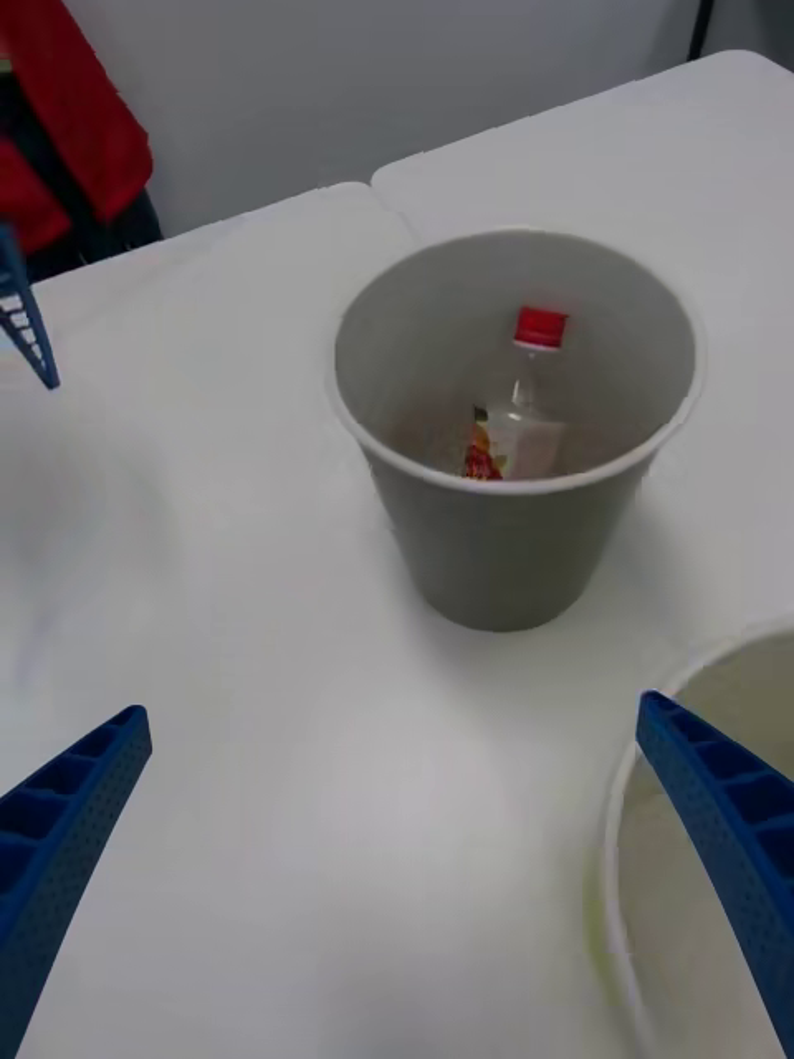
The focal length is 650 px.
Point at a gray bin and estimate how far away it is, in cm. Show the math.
Position in the image: (498, 563)
Opposite edges: (341, 321), (633, 494)
Span in the image = sqrt((633 - 341)^2 + (494 - 321)^2) = 339 px
Physical span: about 19.2 cm
Depth = focal length * physical span / span in the image = 650 * 19.2 / 339 = 36.8 cm
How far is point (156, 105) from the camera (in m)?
1.140
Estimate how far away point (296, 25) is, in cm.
111.4
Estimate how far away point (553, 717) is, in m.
0.473
